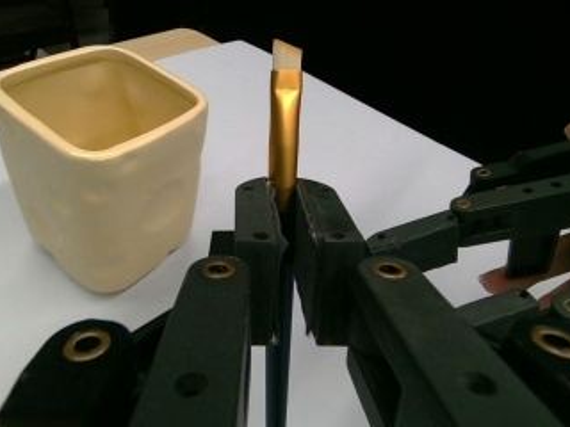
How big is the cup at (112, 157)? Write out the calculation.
Physical span: about 13.0 cm
Edges: (79, 48), (148, 271)
Apparent span = sqrt((148 - 79)^2 + (271 - 48)^2) = 233 px
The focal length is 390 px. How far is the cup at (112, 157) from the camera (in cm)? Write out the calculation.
Distance = focal length * physical span / apparent span = 390 * 13.0 / 233 = 21.8 cm
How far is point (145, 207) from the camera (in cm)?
19.3
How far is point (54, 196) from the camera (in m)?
0.178
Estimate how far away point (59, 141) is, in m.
0.156
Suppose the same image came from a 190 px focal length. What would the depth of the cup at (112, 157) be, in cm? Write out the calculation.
Distance = focal length * physical span / apparent span = 190 * 13.0 / 233 = 10.6 cm
